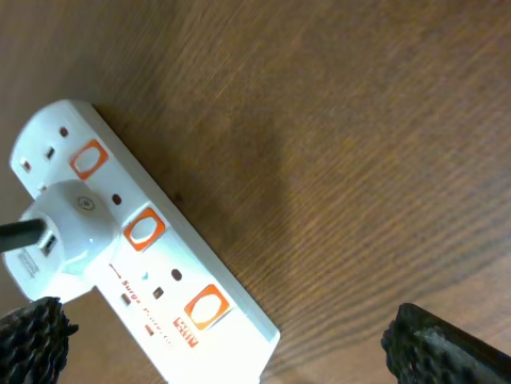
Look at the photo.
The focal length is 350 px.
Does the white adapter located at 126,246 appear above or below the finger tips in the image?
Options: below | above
above
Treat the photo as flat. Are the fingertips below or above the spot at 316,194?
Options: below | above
below
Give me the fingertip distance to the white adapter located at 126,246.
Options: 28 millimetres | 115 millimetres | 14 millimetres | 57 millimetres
115 millimetres
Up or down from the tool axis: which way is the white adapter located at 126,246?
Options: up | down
down
